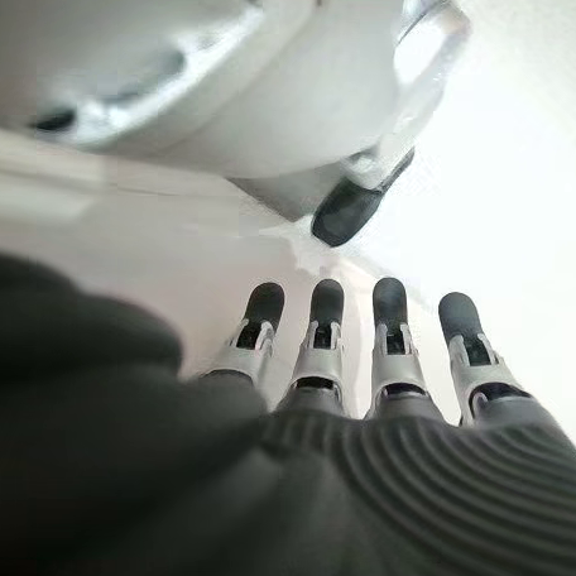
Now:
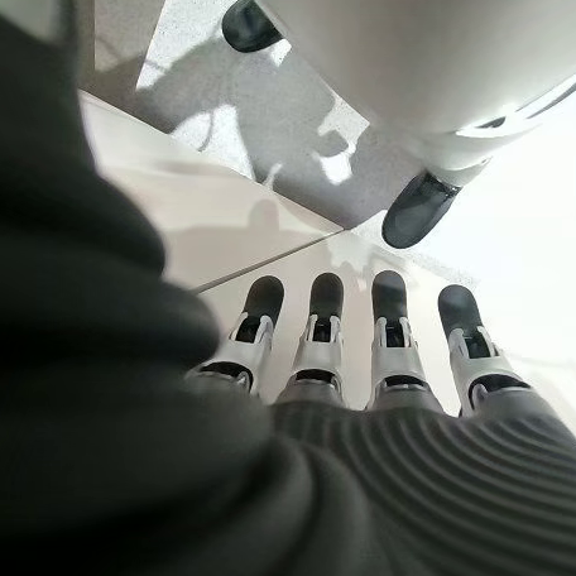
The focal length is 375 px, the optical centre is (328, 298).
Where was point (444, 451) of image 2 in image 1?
on the gripper
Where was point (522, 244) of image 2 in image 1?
[445, 243]
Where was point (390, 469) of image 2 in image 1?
on the gripper
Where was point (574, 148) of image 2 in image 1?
[498, 153]
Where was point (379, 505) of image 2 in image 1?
on the gripper
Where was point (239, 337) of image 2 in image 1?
on the gripper
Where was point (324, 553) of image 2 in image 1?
on the gripper
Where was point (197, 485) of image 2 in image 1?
on the gripper
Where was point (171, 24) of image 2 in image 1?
out of view
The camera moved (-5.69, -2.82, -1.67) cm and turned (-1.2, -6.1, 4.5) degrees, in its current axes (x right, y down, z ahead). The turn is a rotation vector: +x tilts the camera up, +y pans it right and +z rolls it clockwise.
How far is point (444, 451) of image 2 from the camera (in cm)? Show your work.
Same point in image 1: it moves with the camera, so can't triangulate
Depth ~ 6.3 cm
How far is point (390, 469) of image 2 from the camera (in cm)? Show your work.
Same point in image 1: it moves with the camera, so can't triangulate
Depth ~ 6.0 cm
